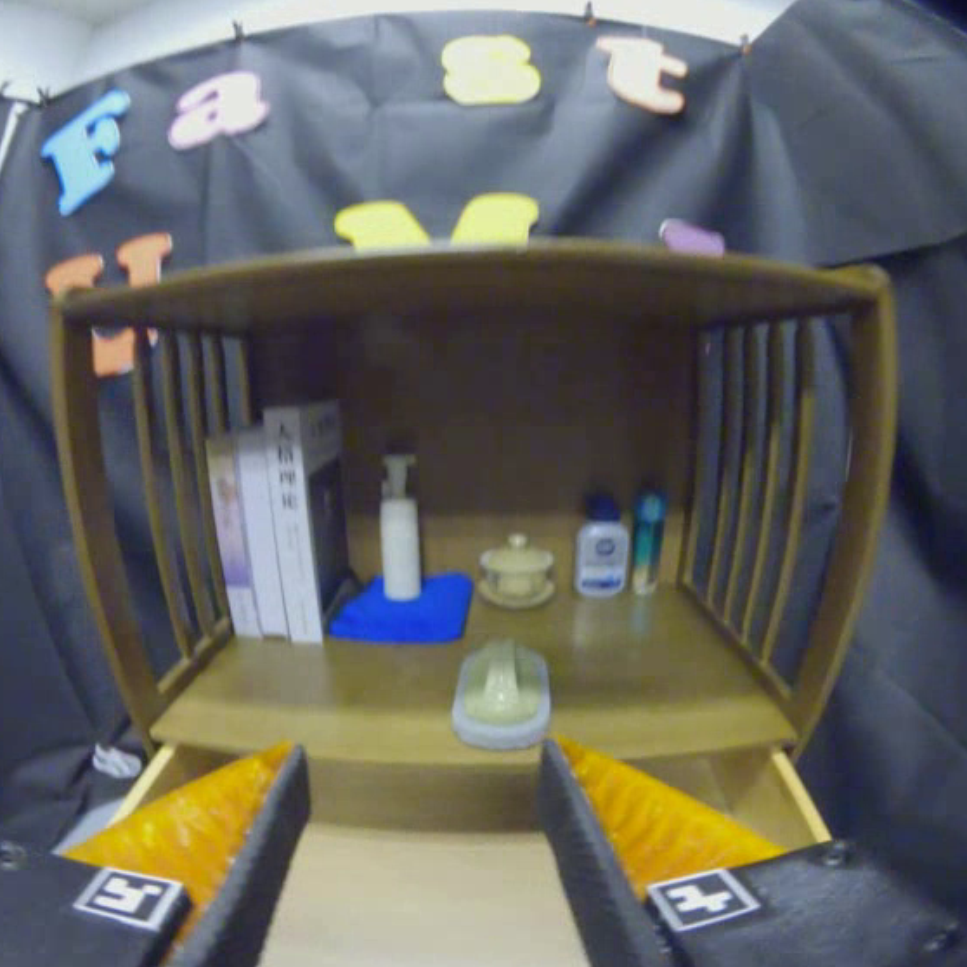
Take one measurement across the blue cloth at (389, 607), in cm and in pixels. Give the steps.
Actual size ≈ 13.8 cm
Endpoints: (343, 607), (468, 607)
Size in the image = 468 - 343 = 125 px
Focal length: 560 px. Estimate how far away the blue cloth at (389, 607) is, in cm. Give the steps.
Distance from the camera = focal length × actual size / size in the image = 560 × 13.8 / 125 = 61.8 cm
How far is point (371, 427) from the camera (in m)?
0.645
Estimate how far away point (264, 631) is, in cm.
57.1
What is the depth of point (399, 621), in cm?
58.3
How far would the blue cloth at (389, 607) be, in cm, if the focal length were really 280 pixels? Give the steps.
Distance from the camera = focal length × actual size / size in the image = 280 × 13.8 / 125 = 30.9 cm
